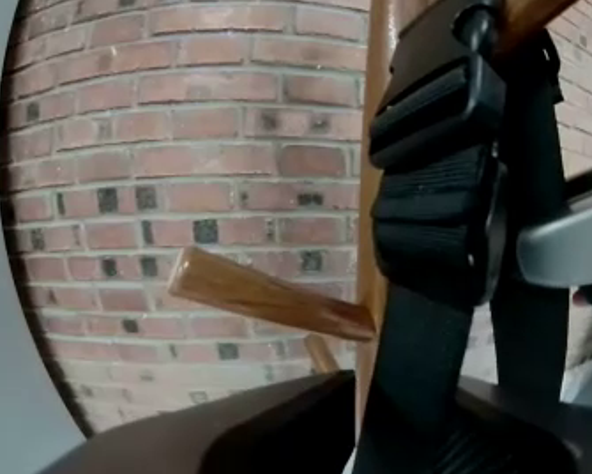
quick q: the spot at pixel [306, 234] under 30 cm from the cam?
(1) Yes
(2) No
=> (2)
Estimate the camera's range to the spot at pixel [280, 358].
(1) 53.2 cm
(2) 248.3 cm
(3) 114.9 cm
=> (1)
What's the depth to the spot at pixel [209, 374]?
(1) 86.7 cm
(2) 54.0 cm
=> (2)
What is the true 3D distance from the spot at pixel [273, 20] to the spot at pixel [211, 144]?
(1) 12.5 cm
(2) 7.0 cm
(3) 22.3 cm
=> (3)
